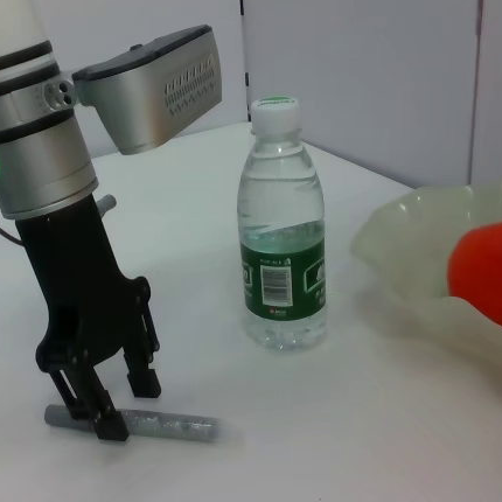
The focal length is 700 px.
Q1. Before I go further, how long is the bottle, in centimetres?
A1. I'd say 18.0cm.

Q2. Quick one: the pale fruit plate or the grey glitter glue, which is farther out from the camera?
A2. Farther: the pale fruit plate

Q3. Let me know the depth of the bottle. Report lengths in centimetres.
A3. Roughly 47.3cm.

